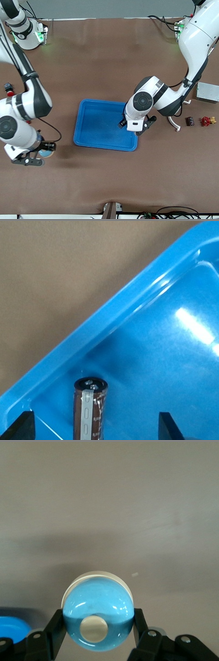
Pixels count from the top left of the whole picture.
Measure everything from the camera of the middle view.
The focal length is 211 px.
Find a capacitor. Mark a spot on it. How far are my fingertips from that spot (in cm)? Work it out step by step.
Where the fingertips would meet: at (96, 423), depth ≈ 16.4 cm
Capacitor: at (90, 414), depth ≈ 17.6 cm
Ahead = object depth - fingertip depth = 17.6 - 16.4 = 1.2 cm
Right of the fingertips ≈ -0.6 cm
Down from the fingertips ≈ -0.3 cm
Total distance = √(ahead² + right² + down²) = √(1.2² + (-0.6)² + (-0.3)²) = 1.4 cm
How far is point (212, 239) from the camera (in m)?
0.136
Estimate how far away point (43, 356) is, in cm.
19.7
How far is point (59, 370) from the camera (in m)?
0.171
